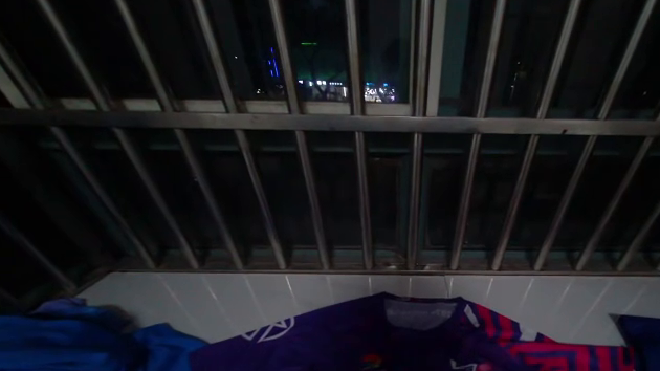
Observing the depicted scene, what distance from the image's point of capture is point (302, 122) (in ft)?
1.963

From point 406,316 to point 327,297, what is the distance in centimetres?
30.2

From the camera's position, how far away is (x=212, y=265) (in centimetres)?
84.1

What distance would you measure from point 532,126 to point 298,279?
673mm

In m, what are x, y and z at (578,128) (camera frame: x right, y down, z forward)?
(0.403, -0.131, 0.502)

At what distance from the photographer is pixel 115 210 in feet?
2.719

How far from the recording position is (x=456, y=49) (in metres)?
0.567

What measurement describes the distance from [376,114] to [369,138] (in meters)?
0.054

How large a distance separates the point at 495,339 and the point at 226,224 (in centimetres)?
63.2

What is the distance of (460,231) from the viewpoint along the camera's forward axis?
0.649m

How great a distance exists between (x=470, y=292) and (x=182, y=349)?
620 millimetres

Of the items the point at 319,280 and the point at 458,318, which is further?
the point at 319,280

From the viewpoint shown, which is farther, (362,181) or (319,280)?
(319,280)

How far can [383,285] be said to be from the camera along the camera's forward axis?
0.773 metres

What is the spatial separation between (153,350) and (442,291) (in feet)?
1.950

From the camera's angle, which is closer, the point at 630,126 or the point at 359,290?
the point at 630,126

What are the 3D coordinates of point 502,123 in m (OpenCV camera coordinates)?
(0.282, -0.139, 0.534)

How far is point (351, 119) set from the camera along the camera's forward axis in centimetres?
58.3

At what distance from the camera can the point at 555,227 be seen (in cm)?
59.9

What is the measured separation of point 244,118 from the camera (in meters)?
0.614

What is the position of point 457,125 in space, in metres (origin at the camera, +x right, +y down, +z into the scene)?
(0.210, -0.132, 0.553)
